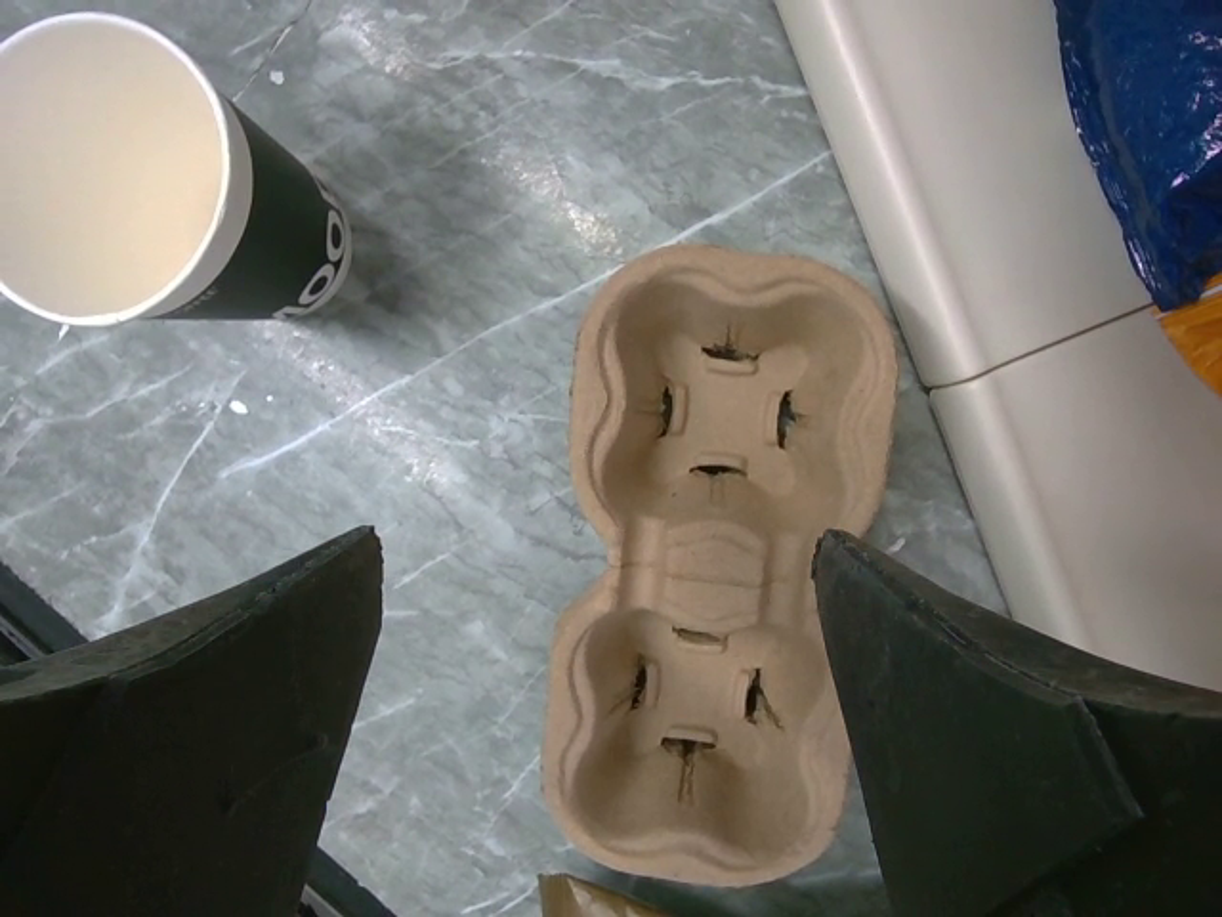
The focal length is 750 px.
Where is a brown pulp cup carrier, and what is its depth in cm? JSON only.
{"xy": [736, 373], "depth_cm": 28.3}
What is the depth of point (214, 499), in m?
0.336
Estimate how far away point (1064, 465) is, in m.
0.276
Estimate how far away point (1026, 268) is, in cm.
27.2
